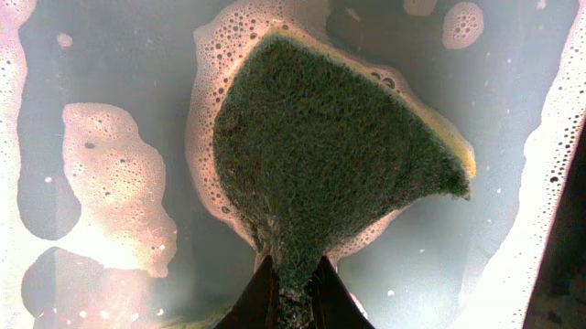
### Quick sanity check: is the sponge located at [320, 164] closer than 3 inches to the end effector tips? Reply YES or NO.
YES

